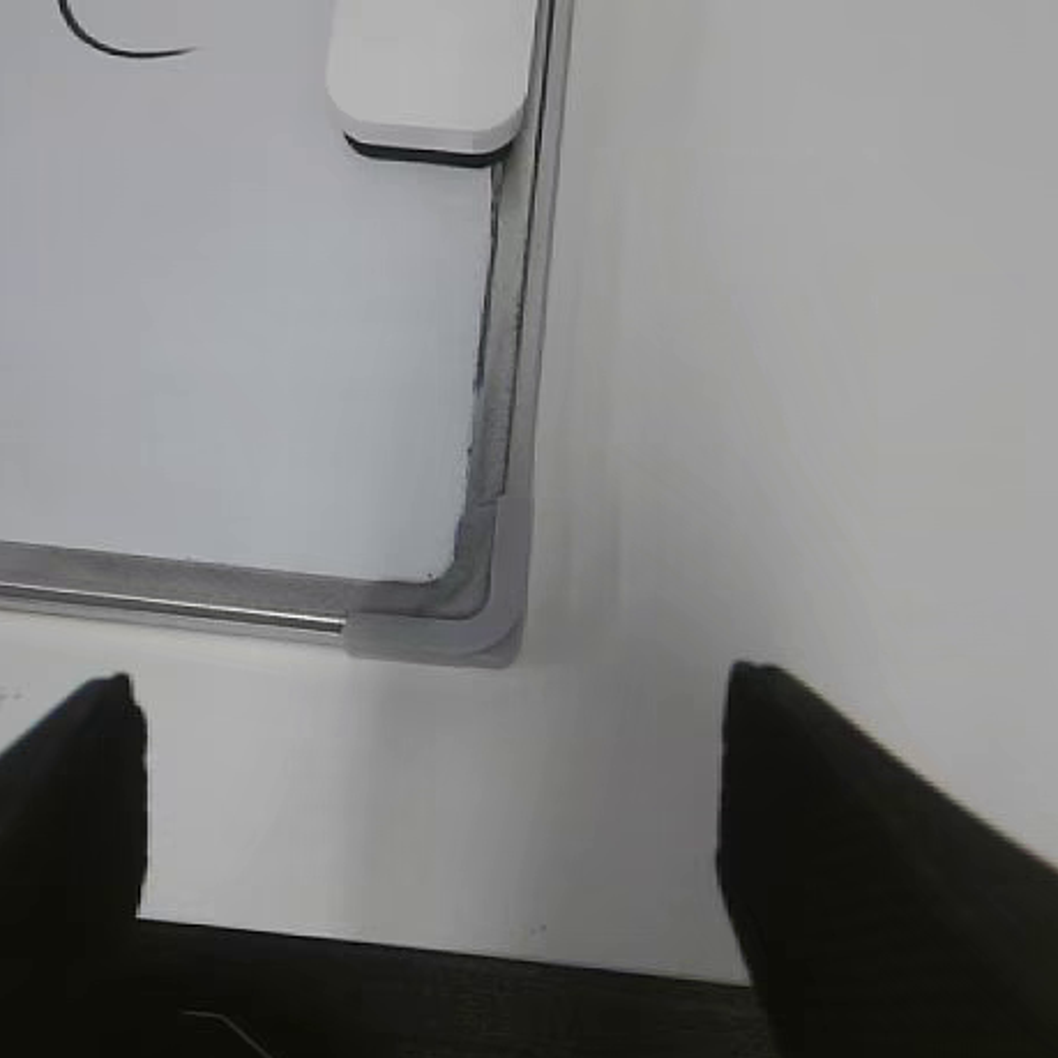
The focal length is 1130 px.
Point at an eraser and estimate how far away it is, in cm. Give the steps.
Position in the image: (429, 70)
Edge pixels: (326, 78), (529, 78)
Apparent size = 529 - 326 = 203 px
Real size ~ 6.0 cm
Depth = focal length * real size / apparent size = 1130 * 6.0 / 203 = 33.4 cm
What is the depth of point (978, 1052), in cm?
7.1
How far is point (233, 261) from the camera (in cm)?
34.4
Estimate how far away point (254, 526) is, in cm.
31.6
